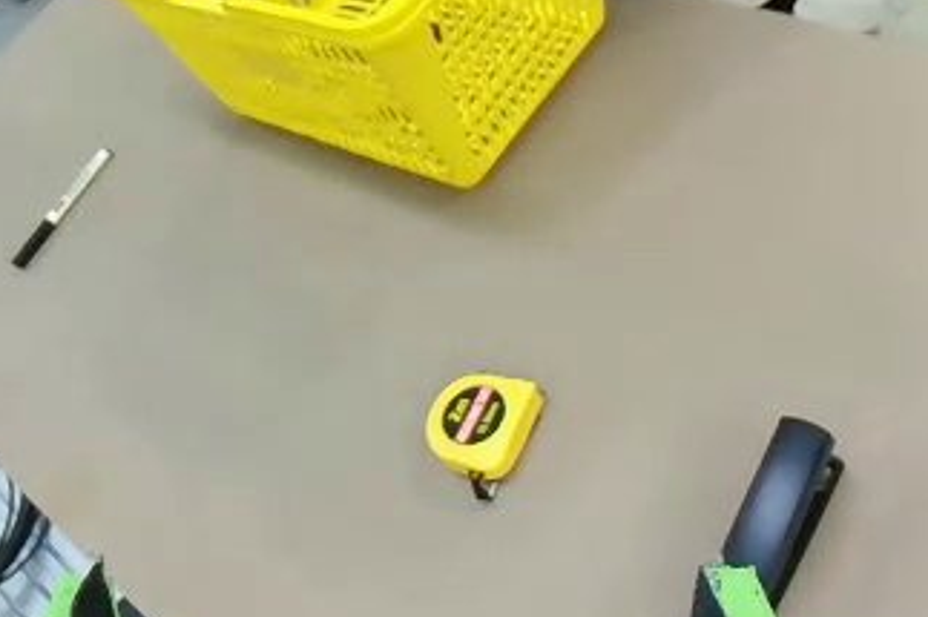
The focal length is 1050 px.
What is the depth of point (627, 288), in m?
0.642
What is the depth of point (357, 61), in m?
0.629
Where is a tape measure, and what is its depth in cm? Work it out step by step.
Location: (481, 426)
Edge pixels: (451, 469), (511, 378)
Size in the image = sqrt((511 - 451)^2 + (469 - 378)^2) = 109 px
Physical size: about 6.2 cm
Distance = focal length * physical size / size in the image = 1050 * 6.2 / 109 = 59.7 cm
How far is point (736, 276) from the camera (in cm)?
60.5
